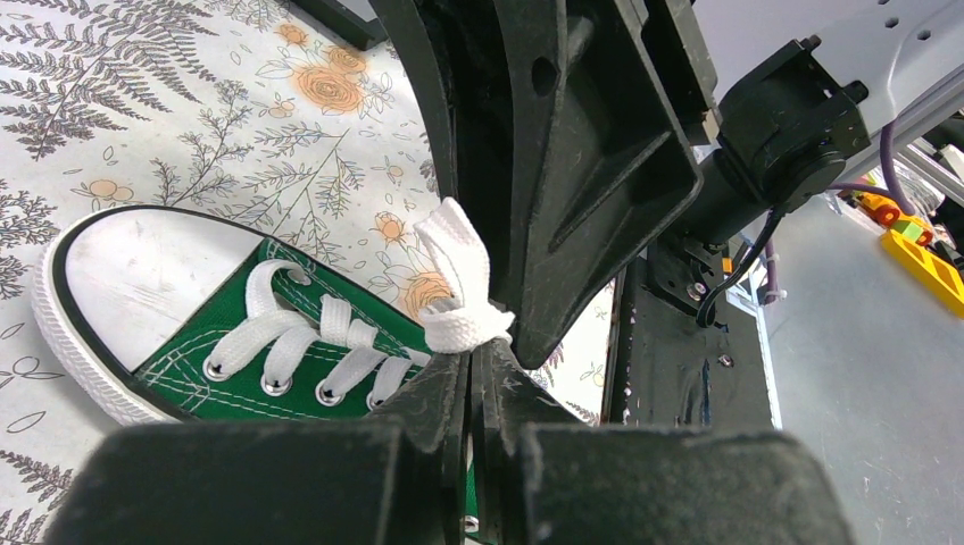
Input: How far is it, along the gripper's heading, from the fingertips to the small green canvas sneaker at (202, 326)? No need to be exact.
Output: ~1 cm
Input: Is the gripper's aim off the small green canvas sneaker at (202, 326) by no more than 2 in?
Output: No
